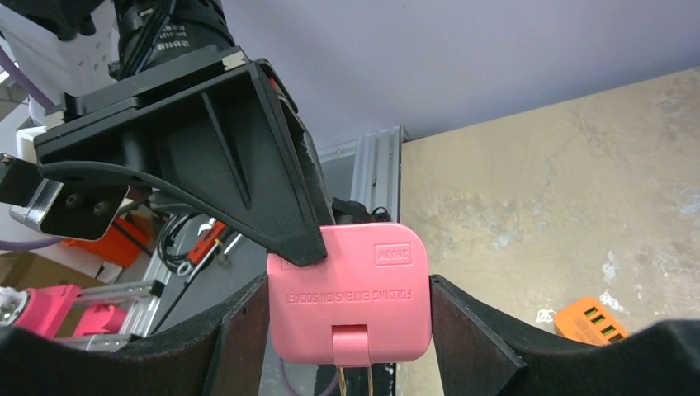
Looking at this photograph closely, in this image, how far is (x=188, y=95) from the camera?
135 millimetres

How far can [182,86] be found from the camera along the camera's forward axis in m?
0.145

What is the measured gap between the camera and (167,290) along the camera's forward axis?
2.389 feet

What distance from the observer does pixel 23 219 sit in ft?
0.598

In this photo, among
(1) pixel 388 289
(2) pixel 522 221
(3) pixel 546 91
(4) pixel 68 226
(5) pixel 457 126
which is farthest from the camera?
(5) pixel 457 126

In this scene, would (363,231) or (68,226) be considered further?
(68,226)

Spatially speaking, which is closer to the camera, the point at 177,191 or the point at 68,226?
the point at 177,191

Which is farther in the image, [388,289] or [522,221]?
[522,221]

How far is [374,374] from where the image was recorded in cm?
46.1

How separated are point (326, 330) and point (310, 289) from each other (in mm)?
16

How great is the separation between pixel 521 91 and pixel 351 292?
574 mm

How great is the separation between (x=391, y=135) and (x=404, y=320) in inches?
22.95

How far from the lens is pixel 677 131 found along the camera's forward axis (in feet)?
1.516

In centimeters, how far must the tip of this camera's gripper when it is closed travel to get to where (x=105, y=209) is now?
16.5

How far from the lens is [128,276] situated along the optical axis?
7.105ft

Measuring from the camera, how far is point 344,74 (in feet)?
1.980

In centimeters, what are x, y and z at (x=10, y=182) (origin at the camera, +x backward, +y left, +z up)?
(-18.0, 17.6, 1.0)

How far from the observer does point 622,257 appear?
0.411m

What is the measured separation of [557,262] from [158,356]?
482 mm

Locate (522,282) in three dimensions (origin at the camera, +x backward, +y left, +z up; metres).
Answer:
(-0.445, -0.207, -0.099)

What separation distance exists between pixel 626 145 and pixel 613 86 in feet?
0.450

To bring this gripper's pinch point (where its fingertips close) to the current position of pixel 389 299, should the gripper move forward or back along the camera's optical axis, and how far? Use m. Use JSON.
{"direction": "back", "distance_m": 0.018}

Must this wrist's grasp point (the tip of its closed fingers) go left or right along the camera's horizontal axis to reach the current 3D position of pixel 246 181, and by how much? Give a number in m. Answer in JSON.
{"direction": "left", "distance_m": 0.041}

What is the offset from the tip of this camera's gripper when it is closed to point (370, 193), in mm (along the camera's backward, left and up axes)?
(-479, -25, 43)

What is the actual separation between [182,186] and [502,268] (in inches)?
16.69

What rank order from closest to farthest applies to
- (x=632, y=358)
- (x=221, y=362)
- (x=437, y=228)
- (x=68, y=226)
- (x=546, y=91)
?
(x=632, y=358)
(x=221, y=362)
(x=68, y=226)
(x=437, y=228)
(x=546, y=91)

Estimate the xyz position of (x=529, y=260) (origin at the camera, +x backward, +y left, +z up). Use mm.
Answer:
(-456, -221, -73)
